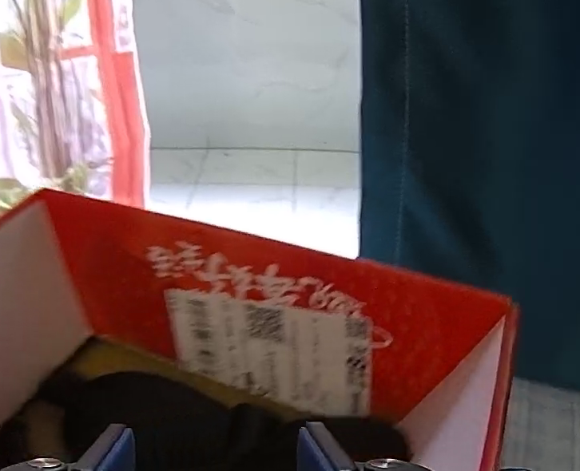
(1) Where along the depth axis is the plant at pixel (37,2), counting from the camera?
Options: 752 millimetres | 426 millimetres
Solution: 752 millimetres
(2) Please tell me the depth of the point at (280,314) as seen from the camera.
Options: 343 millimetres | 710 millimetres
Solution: 343 millimetres
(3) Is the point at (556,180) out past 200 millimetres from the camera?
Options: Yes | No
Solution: Yes
